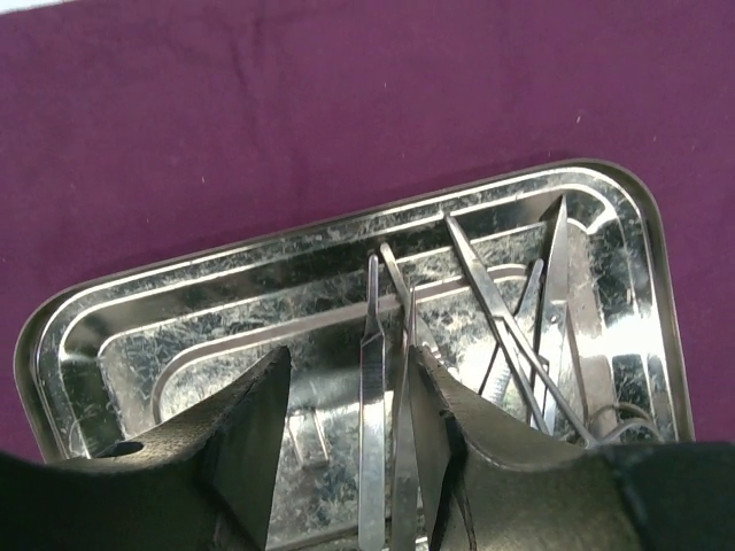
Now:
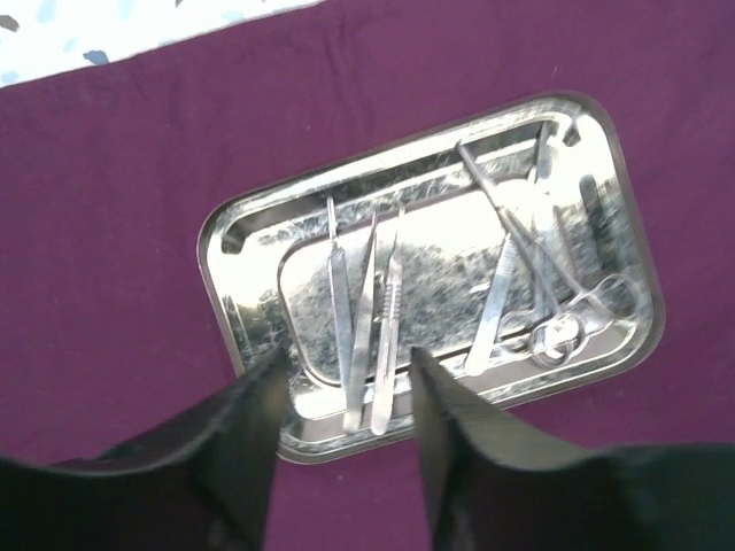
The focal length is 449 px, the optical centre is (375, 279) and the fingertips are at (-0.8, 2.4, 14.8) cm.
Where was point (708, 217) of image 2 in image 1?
out of view
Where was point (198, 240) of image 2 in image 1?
[16, 347]
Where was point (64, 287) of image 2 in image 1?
out of view
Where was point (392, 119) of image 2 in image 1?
[336, 176]
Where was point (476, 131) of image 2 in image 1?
[467, 202]
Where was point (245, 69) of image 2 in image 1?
[98, 80]
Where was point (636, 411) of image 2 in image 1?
out of view
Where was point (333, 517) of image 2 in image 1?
out of view
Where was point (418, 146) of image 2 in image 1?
[380, 220]
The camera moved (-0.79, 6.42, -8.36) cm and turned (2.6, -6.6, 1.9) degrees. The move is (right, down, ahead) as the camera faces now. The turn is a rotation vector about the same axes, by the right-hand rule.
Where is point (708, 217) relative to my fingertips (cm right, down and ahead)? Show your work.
In image 1: out of view, so can't triangulate
Depth ≈ 25.8 cm
Right of the camera ≈ 19.4 cm
Down from the camera ≈ -3.6 cm
Offset = (right, down, depth) − fingertips = (19.4, -3.6, 25.8) − (-0.8, 2.4, 14.8) = (20.2, -6.0, 11.0) cm
Between the fingers? no
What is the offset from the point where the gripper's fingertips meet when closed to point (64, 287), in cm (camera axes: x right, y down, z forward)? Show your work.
In image 1: out of view, so can't triangulate
Depth ≈ 27.6 cm
Right of the camera ≈ -19.3 cm
Down from the camera ≈ 0.5 cm
Offset = (right, down, depth) − fingertips = (-19.3, 0.5, 27.6) − (-0.8, 2.4, 14.8) = (-18.5, -1.9, 12.8) cm
Between the fingers? no
